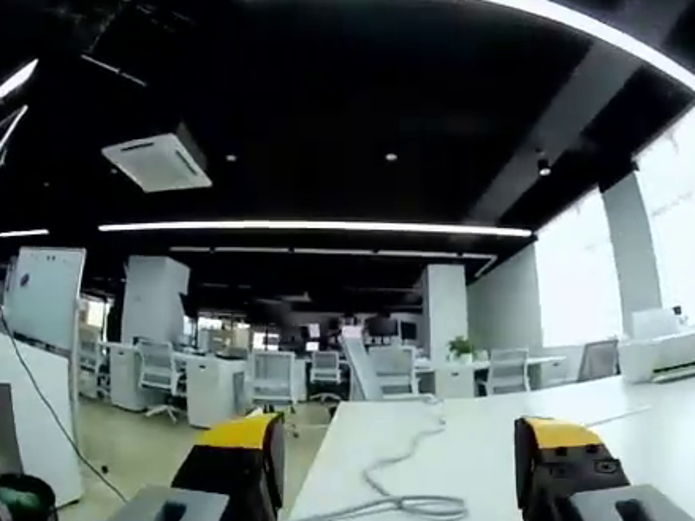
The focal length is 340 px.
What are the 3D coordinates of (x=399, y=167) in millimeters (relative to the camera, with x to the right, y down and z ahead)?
(525, -968, 3308)

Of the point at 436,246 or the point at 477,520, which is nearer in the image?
the point at 477,520

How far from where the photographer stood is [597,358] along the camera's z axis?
225.5cm

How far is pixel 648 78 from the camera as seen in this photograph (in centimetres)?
150.2

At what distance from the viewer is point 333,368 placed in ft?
17.07

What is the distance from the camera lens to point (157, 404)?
3131mm

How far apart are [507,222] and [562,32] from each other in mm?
3226

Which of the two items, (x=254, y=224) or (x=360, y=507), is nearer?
(x=360, y=507)

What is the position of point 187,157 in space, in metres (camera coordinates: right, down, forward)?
(-1.494, -0.931, 2.703)

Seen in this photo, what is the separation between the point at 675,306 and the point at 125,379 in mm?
5629

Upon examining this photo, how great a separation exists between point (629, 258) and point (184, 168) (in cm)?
446.8

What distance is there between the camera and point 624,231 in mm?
2489

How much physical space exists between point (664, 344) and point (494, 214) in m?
3.70

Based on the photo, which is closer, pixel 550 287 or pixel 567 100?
pixel 567 100

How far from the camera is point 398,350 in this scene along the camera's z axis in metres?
3.12

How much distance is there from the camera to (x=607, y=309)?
2.79m

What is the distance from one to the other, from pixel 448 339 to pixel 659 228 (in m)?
3.99

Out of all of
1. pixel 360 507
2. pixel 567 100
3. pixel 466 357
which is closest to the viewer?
pixel 360 507

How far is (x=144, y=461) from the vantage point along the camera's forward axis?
1734mm

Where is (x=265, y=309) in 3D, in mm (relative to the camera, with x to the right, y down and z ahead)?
(-1120, 651, 4357)

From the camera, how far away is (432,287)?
5749 mm

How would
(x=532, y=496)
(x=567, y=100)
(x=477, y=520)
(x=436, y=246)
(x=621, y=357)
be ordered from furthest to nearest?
(x=436, y=246)
(x=567, y=100)
(x=621, y=357)
(x=477, y=520)
(x=532, y=496)

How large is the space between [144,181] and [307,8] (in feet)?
8.05
